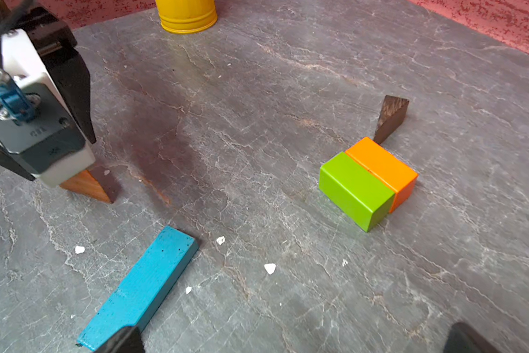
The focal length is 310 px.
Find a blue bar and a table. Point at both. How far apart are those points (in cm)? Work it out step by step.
Blue bar: pixel (142, 286), depth ≈ 22.5 cm
Table: pixel (525, 232), depth ≈ 26.8 cm
Difference in the image plane ≈ 30.8 cm
Depth difference = 26.8 − 22.5 = 4.3 cm
Straight-line distance = √(difference in the image plane² + depth difference²) = √(30.8² + 4.3²) = 31.1 cm
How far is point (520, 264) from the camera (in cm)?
25.0
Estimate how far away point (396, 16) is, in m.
0.54
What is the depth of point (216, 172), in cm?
31.3
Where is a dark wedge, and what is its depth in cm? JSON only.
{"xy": [392, 116], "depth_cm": 32.3}
